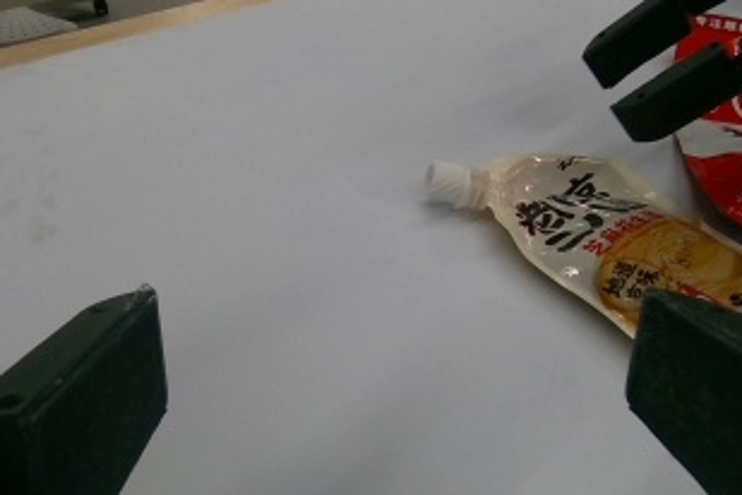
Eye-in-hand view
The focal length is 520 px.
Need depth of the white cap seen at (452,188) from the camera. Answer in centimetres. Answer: 23.5 centimetres
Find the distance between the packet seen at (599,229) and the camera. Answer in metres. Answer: 0.219 metres
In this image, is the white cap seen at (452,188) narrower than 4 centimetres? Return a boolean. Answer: True
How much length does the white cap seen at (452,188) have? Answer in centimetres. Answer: 2.5 centimetres
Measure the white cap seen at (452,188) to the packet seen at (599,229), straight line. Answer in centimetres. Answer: 6.4 centimetres
